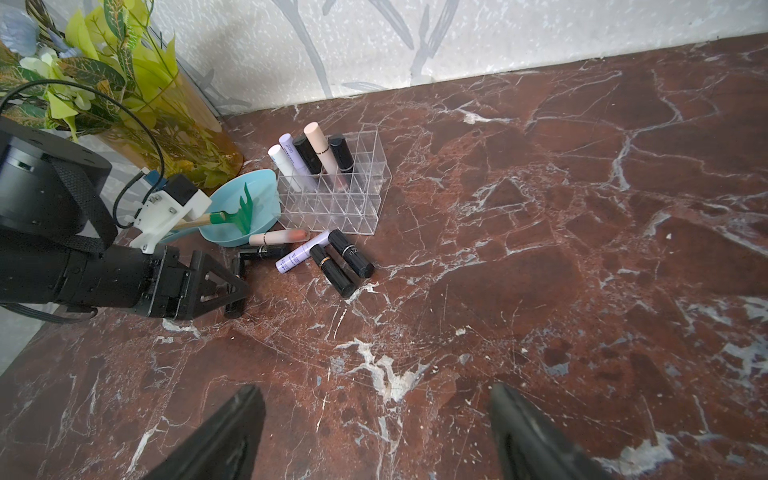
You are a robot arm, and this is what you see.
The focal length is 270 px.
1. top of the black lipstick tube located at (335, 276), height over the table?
0.8 inches.
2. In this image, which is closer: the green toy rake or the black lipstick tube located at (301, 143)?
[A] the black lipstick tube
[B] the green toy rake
[A] the black lipstick tube
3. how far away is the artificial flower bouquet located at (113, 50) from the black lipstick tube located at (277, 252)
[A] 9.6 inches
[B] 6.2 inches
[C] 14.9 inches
[C] 14.9 inches
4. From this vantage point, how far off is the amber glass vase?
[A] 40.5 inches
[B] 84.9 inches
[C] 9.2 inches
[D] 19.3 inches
[D] 19.3 inches
